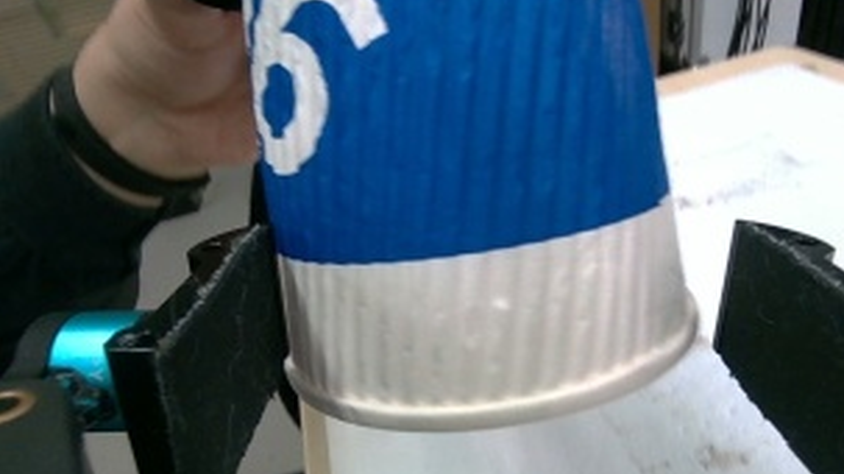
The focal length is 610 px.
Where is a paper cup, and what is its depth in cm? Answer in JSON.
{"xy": [488, 299], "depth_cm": 9.6}
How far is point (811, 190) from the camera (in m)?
0.43
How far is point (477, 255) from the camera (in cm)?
9.5
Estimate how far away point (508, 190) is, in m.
0.09
